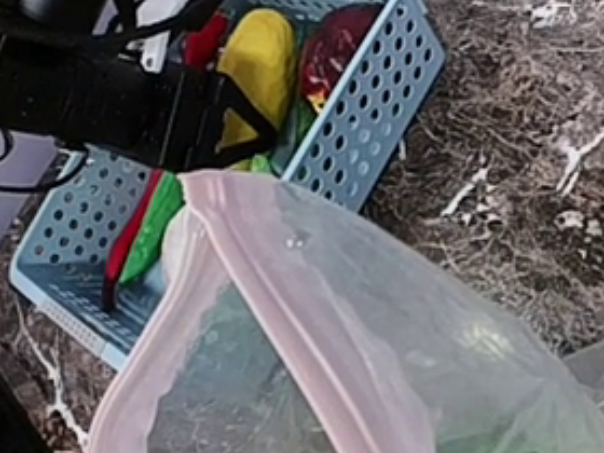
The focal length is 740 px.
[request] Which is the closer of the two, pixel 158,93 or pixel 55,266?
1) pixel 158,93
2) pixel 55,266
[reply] 1
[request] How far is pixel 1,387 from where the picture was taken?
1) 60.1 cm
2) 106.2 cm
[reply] 1
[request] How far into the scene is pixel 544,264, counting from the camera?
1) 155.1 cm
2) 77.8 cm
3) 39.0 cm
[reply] 3
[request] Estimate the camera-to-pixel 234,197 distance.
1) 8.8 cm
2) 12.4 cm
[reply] 2
